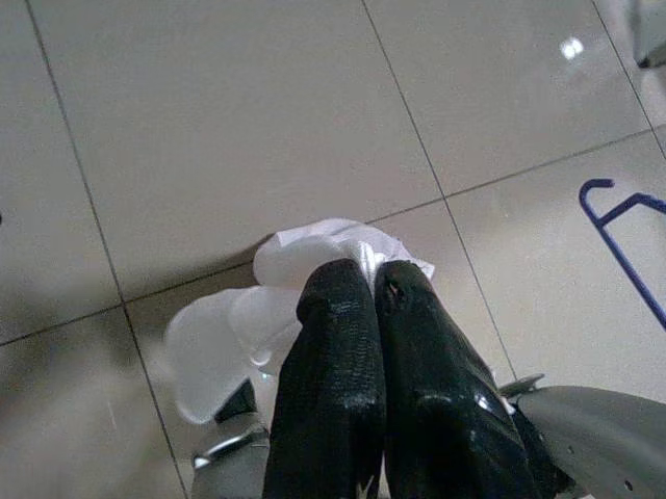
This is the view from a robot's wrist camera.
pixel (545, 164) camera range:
89.7 centimeters
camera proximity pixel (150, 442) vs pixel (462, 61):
Pixel (150, 442)
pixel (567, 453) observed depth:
31.1 centimeters
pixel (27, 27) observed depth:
68.2 centimeters
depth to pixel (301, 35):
82.1 centimeters
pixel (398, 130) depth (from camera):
82.8 centimeters
